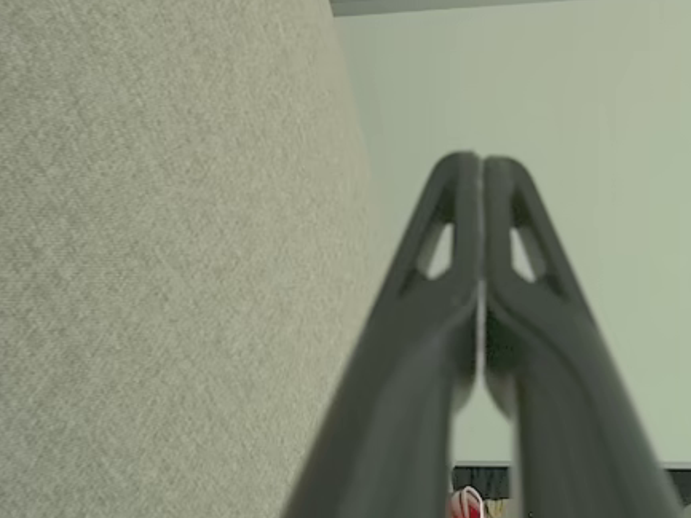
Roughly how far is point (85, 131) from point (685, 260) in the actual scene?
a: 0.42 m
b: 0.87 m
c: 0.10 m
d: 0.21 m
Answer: b
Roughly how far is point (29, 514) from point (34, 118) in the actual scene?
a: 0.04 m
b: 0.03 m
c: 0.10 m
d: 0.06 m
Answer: c
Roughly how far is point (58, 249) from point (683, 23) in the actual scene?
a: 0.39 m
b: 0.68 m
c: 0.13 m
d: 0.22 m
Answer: b
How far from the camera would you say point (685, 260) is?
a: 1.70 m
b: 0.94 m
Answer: b
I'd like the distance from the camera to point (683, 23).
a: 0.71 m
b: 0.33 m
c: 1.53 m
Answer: a
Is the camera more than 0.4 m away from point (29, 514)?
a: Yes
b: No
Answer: b
